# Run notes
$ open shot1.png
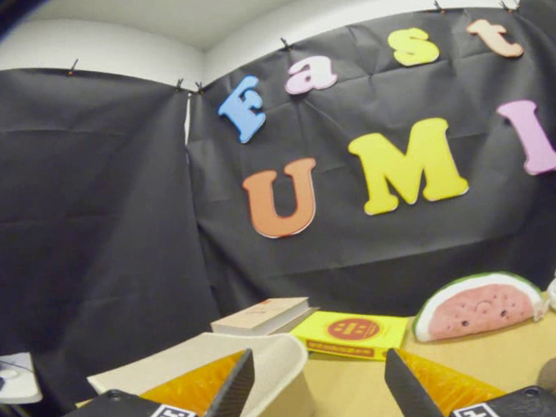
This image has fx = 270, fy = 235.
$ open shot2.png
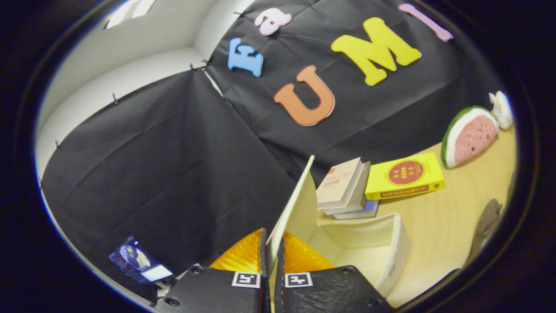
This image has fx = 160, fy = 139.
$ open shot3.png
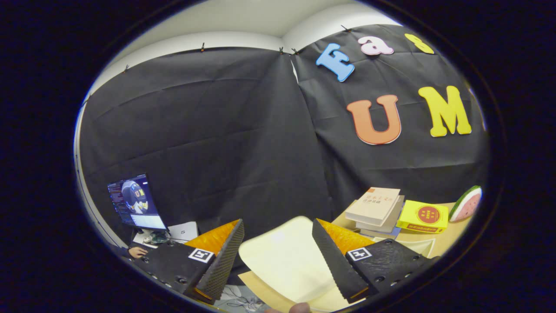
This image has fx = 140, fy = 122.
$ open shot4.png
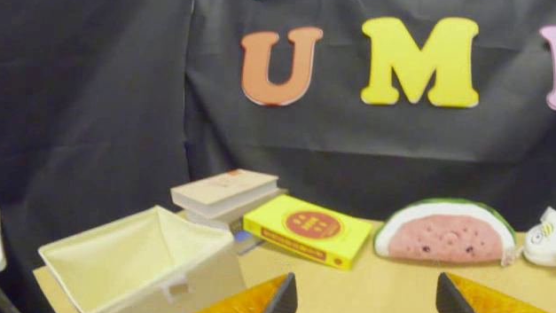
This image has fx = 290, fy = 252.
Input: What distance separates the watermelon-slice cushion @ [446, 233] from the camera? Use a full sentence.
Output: Measured from the camera, the watermelon-slice cushion @ [446, 233] is 18.6 inches away.
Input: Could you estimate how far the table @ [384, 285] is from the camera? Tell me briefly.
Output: The table @ [384, 285] is at a depth of 17.9 inches.
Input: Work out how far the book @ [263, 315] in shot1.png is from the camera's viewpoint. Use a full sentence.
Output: Looking through the camera, the book @ [263, 315] in shot1.png is about 26.0 inches away.
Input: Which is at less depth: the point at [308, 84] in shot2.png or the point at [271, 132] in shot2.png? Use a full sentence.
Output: Measured from the camera, the closer of the point at [308, 84] in shot2.png and the point at [271, 132] in shot2.png is the point at [308, 84] in shot2.png.
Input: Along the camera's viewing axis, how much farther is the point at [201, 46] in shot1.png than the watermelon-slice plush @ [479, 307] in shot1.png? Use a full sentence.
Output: With the watermelon-slice plush @ [479, 307] in shot1.png set to zero depth, the point at [201, 46] in shot1.png sits at 46.7 inches.
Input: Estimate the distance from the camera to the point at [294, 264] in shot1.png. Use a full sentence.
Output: Relative to the camera, the point at [294, 264] in shot1.png sits at a depth of 39.6 inches.
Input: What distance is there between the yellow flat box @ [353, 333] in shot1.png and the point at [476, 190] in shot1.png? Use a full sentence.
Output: The yellow flat box @ [353, 333] in shot1.png and the point at [476, 190] in shot1.png are 24.8 inches apart.
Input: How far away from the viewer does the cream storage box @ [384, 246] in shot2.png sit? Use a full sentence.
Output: The range from the camera to the cream storage box @ [384, 246] in shot2.png is 11.0 inches.
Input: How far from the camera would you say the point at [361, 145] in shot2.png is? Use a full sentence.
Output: The point at [361, 145] in shot2.png sits 30.9 inches from the camera.
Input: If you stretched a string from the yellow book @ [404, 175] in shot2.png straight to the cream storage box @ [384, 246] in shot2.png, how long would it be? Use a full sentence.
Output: Measured in 3D, the distance from the yellow book @ [404, 175] in shot2.png to the cream storage box @ [384, 246] in shot2.png is 10.9 inches.
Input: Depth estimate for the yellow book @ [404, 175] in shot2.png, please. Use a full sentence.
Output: The yellow book @ [404, 175] in shot2.png sits 16.3 inches from the camera.
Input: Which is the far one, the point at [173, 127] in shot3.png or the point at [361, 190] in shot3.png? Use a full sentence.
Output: As for the point at [173, 127] in shot3.png and the point at [361, 190] in shot3.png, the farther away is the point at [361, 190] in shot3.png.
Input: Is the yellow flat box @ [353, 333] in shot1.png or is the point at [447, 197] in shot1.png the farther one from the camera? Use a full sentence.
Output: Of the yellow flat box @ [353, 333] in shot1.png and the point at [447, 197] in shot1.png, the more remote from the camera is the point at [447, 197] in shot1.png.
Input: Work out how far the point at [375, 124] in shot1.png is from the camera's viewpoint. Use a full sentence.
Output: The range from the camera to the point at [375, 124] in shot1.png is 34.6 inches.
